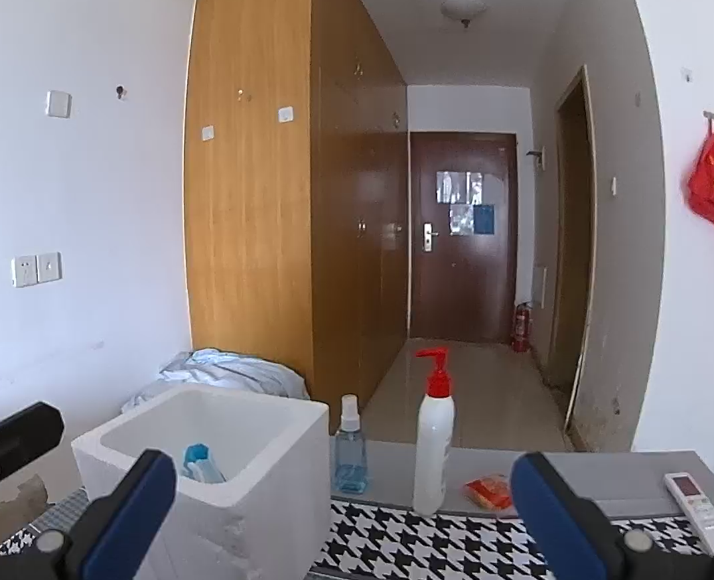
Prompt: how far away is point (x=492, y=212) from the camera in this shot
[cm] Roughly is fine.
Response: Approximately 367 centimeters.

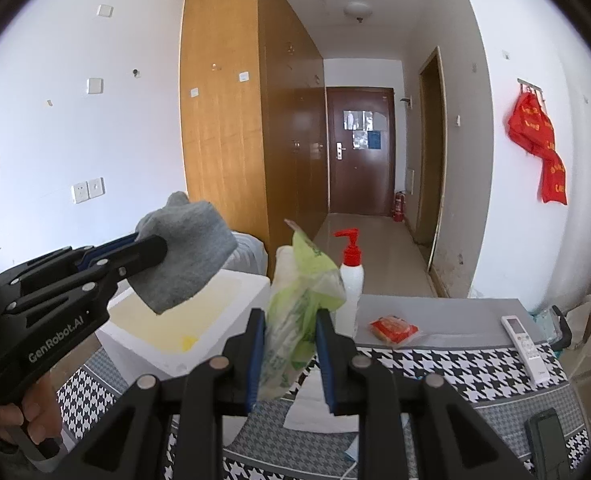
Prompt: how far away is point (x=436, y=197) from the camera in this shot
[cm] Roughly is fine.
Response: Approximately 239 centimeters.

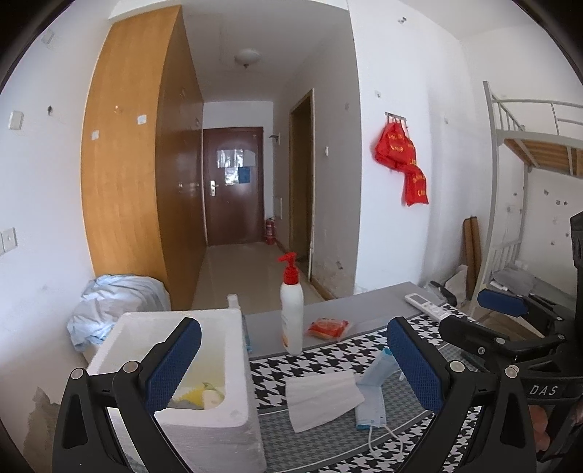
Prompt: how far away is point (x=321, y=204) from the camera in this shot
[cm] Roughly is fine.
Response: Approximately 198 centimeters.

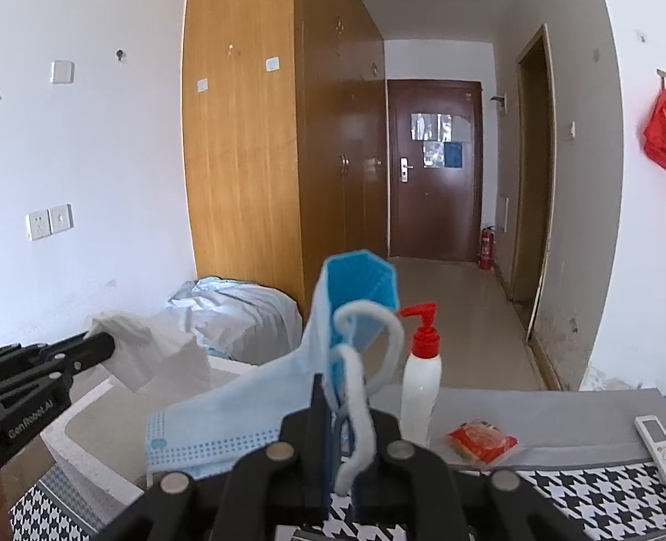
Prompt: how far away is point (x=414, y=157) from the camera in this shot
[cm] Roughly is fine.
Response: Approximately 352 centimeters.

